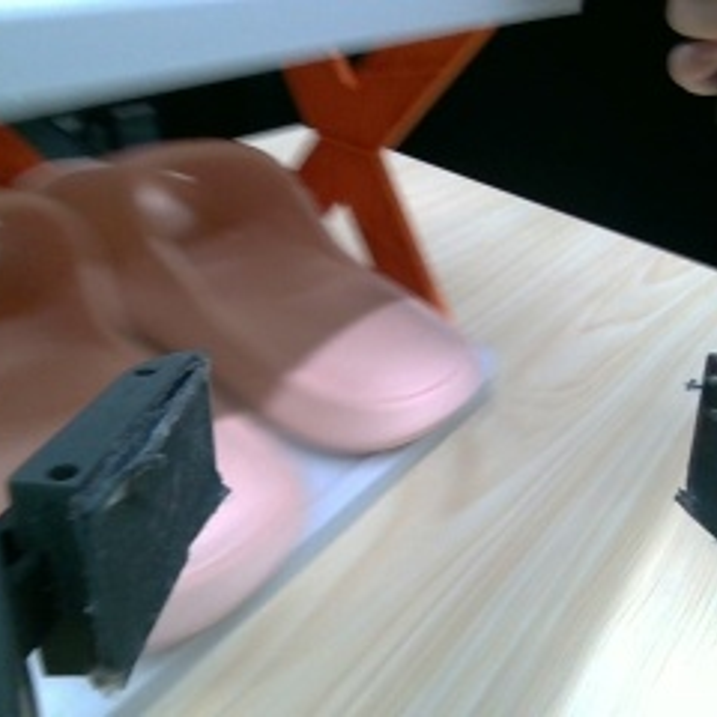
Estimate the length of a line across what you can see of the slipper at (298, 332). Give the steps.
True size: about 15.8 cm
Endpoints: (118, 162), (411, 439)
Size in the image = sqrt((411 - 118)^2 + (439 - 162)^2) = 403 px
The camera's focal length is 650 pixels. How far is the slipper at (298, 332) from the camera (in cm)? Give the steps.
Distance from the camera = focal length * true size / size in the image = 650 * 15.8 / 403 = 25.5 cm
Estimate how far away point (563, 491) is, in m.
0.260
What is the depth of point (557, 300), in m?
0.381
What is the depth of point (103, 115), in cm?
110.8
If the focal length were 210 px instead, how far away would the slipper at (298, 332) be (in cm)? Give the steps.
Distance from the camera = focal length * true size / size in the image = 210 * 15.8 / 403 = 8.2 cm
